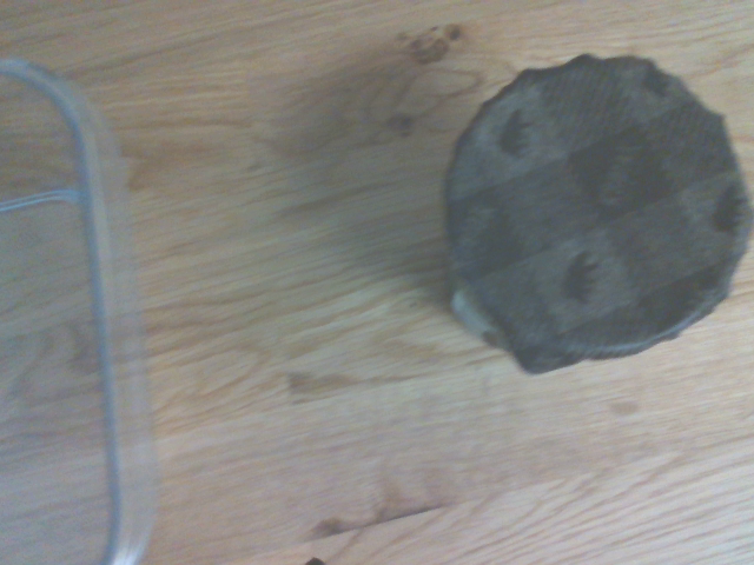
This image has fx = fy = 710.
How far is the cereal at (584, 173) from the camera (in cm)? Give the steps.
Real size ≈ 9.6 cm
Opposite edges: (562, 65), (622, 355)
Apparent size = √((622 − 562)² + (355 − 65)²) = 296 px
Distance from the camera = focal length × real size ÷ apparent size = 710 × 9.6 ÷ 296 = 23.0 cm
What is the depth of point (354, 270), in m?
0.31
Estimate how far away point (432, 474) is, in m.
0.29
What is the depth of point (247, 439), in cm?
28.9
